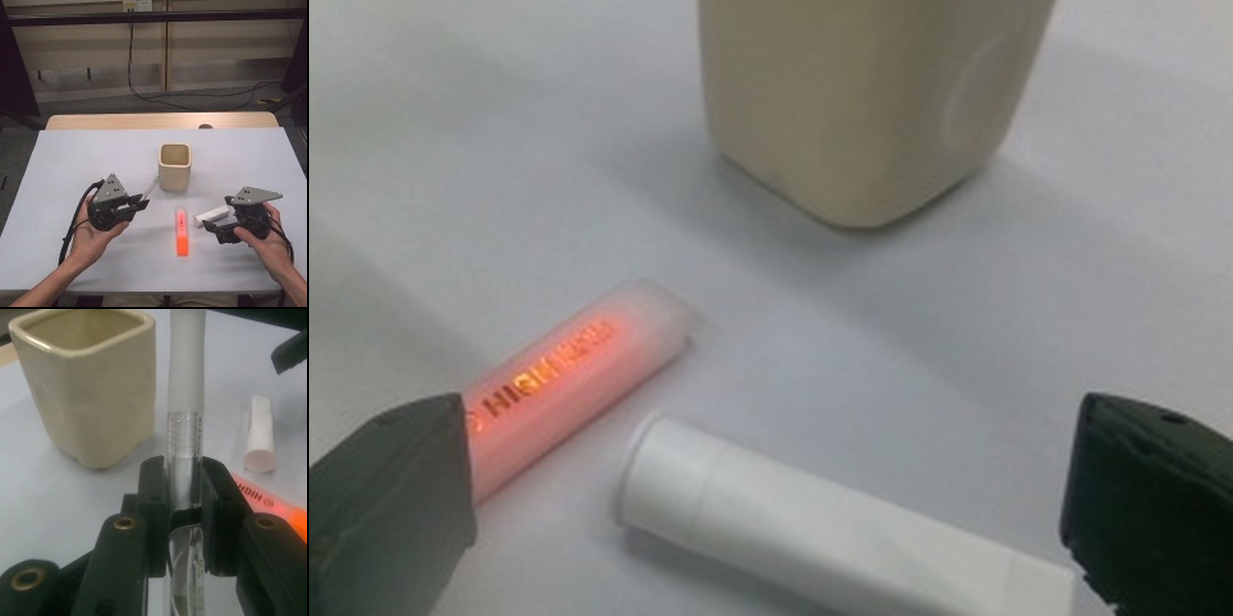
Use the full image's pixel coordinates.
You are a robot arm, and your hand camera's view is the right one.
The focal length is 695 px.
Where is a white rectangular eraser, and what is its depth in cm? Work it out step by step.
Location: (845, 550)
Edges: (826, 607), (869, 497)
Span in the image = sqrt((869 - 826)^2 + (607 - 497)^2) = 118 px
True span ≈ 2.3 cm
Depth = focal length * true span / span in the image = 695 * 2.3 / 118 = 13.5 cm
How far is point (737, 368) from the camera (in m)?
0.18
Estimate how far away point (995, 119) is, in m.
0.20
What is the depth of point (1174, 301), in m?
0.19
